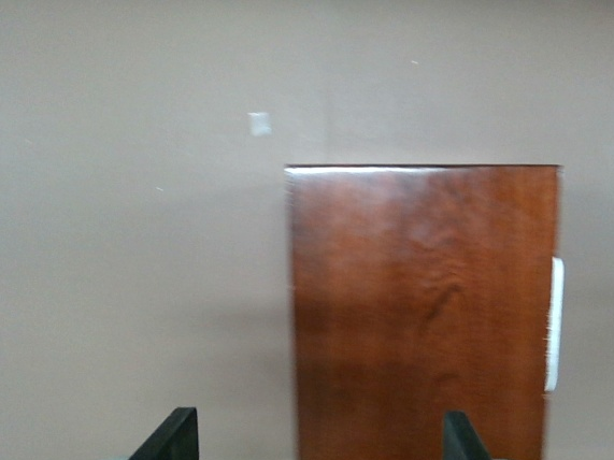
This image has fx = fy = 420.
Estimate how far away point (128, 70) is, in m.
0.55
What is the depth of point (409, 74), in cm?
57.2
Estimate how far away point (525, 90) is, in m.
0.58
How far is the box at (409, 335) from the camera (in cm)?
41.3
